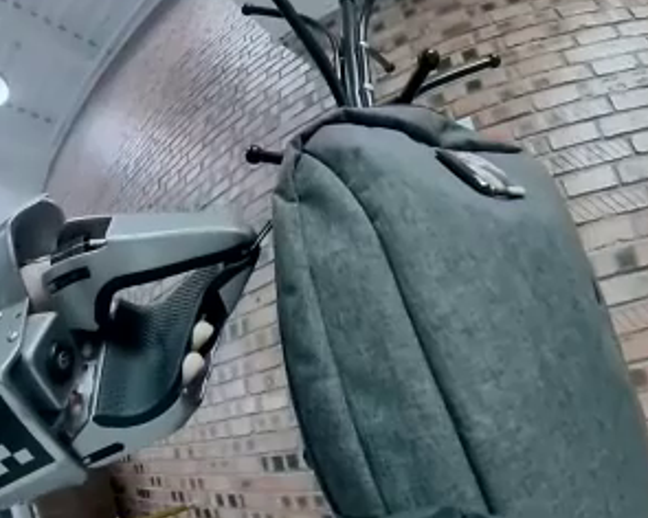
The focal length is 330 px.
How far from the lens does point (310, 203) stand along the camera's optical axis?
18.8 centimetres

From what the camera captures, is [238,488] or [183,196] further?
[183,196]

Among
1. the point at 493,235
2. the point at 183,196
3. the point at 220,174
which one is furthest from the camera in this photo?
the point at 183,196

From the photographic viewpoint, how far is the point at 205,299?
196 millimetres

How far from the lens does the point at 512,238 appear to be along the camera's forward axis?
16.3 centimetres

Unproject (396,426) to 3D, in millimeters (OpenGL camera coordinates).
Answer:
(26, -67, -121)

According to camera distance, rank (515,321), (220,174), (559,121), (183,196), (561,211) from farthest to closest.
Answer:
1. (183,196)
2. (220,174)
3. (559,121)
4. (561,211)
5. (515,321)

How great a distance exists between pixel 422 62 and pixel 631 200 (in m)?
0.547

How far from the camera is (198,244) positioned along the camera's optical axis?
19.0 centimetres

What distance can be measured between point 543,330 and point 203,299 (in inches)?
7.16

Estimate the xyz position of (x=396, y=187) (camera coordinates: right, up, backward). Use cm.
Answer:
(3.6, 3.8, -17.5)

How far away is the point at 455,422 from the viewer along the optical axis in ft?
0.371

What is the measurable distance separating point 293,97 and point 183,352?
49.44 inches

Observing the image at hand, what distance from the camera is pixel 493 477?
9.9 centimetres

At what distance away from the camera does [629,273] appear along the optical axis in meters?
0.460

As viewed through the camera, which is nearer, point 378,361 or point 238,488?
point 378,361

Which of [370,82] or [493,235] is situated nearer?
[493,235]

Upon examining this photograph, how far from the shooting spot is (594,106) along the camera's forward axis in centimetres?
59.7

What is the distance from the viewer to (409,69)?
3.148ft

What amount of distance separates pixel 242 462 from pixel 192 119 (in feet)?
5.252

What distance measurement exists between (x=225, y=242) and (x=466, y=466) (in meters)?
0.166

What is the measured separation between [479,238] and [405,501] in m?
0.131

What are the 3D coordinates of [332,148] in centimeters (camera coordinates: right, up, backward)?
(0.3, 6.3, -20.1)
